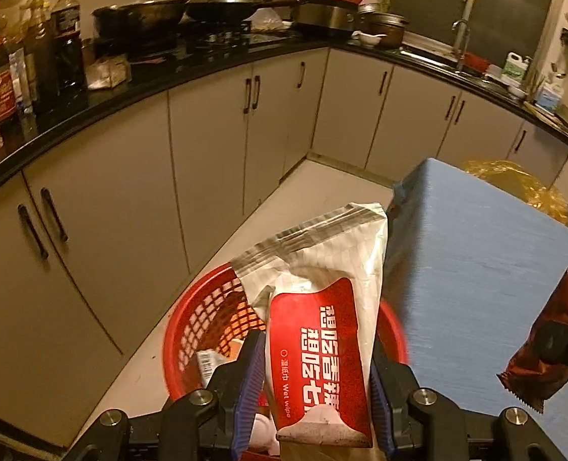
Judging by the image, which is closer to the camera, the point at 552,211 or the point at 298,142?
the point at 552,211

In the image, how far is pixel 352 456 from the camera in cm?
9.1

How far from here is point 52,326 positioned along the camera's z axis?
534mm

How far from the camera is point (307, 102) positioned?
153.0 centimetres

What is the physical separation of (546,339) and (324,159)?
6.146ft

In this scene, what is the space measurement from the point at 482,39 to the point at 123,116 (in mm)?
2128

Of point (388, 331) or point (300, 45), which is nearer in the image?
point (388, 331)

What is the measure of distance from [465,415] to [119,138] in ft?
2.331

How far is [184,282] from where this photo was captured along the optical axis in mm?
1102

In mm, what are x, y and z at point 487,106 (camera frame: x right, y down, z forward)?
(1012, -668, 1240)

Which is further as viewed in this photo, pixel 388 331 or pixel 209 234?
pixel 209 234

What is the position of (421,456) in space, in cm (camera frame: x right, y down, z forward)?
(3.3, 5.6, 5.6)

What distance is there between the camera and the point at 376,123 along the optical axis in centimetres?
161.0

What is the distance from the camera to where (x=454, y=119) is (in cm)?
137.3

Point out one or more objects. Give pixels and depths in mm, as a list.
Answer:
- wet-wipe packet (323, 336): 105 mm

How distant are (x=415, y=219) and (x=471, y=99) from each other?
1314 millimetres

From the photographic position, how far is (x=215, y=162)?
3.306 feet

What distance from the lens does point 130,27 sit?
0.672m
